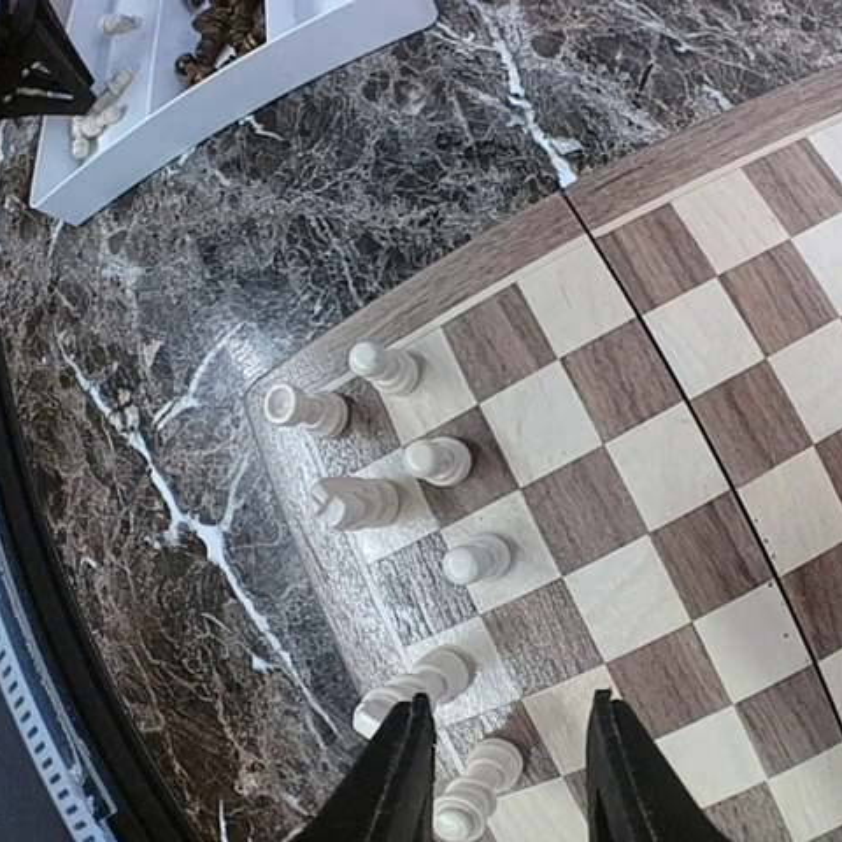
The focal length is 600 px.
20 inches forward along the gripper axis — would that still leave it short of the white two-compartment tray at x=316, y=35? Write 1 for yes and 0 for no. 0
How much distance separates the camera from the board at x=763, y=411? Round it. 7 inches
Which way is the white two-compartment tray at x=316, y=35 from the fingertips, left or right, and how far? Round it. left 4 inches
Before grasping the board at x=763, y=411, should you move the gripper right? Write 1 for yes and 0 for no. 1
